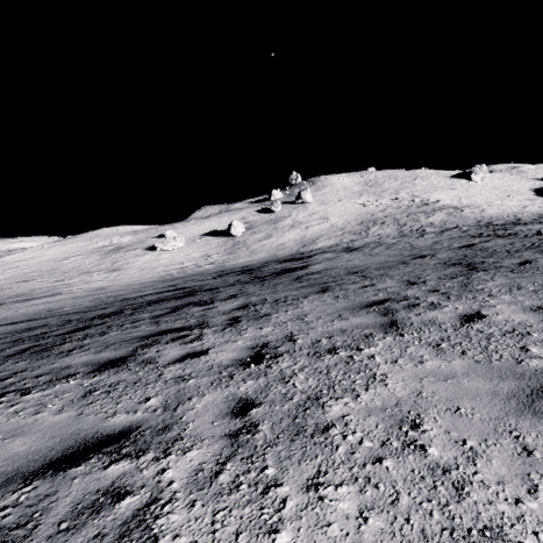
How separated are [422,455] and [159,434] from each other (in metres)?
2.04

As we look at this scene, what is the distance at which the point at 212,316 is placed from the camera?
8.02 metres

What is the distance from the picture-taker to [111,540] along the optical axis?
77.8 inches

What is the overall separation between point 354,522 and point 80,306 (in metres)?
15.9

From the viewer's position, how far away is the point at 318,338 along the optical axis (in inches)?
210

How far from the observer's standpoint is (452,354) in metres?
4.26

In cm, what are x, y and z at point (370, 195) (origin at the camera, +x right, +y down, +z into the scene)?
(1656, -1260, 6527)

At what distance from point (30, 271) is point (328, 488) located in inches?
1827

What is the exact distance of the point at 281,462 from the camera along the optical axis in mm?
2551

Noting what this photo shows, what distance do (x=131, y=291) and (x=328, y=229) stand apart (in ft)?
97.3

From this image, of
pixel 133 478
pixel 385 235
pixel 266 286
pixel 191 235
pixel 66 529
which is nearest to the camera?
pixel 66 529

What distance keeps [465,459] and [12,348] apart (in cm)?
819

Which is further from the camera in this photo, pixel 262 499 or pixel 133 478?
pixel 133 478

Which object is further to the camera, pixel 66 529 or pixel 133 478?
pixel 133 478

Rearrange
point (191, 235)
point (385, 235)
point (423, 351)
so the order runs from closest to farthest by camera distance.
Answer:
point (423, 351)
point (385, 235)
point (191, 235)

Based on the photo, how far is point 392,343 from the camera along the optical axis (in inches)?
189

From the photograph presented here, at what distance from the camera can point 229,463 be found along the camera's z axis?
2576mm

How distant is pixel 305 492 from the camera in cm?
225

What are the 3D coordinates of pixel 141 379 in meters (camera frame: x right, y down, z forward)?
(-1.61, 1.34, 4.41)

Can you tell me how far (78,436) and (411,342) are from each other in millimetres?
3873

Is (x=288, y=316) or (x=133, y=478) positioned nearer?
(x=133, y=478)

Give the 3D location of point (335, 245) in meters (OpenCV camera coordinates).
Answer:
(5.91, -2.29, 35.67)

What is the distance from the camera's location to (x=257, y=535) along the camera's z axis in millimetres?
1955
